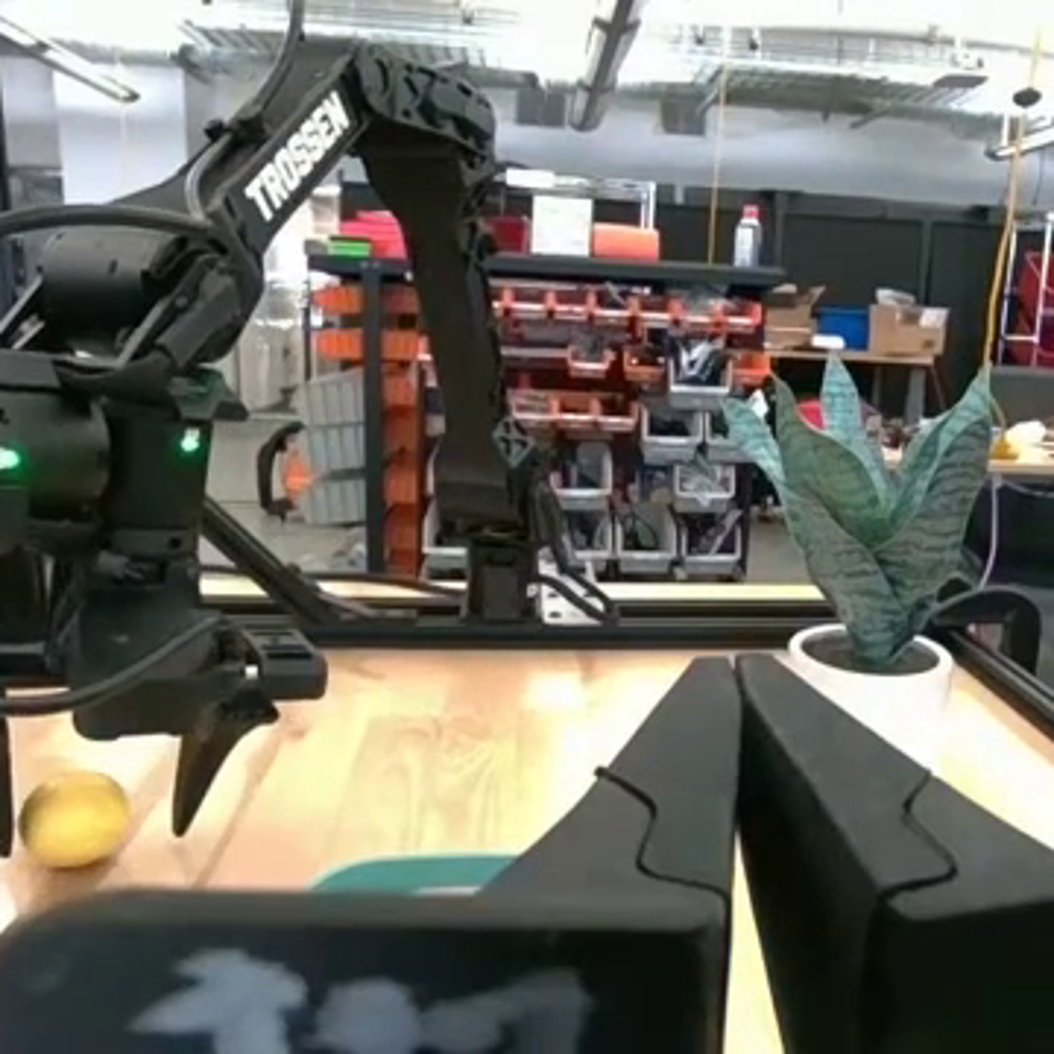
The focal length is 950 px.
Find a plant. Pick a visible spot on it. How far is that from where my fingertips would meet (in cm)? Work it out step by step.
Where the fingertips would meet: at (728, 692), depth ≈ 10.9 cm
Plant: at (876, 513), depth ≈ 49.3 cm
Ahead = object depth - fingertip depth = 49.3 - 10.9 = 38.4 cm
Right of the fingertips ≈ 11.4 cm
Down from the fingertips ≈ -2.7 cm
Straight-line distance = √(ahead² + right² + down²) = √(38.4² + 11.4² + (-2.7)²) = 40.1 cm
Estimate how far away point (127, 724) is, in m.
0.387
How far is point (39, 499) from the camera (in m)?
0.342
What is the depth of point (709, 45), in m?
4.682
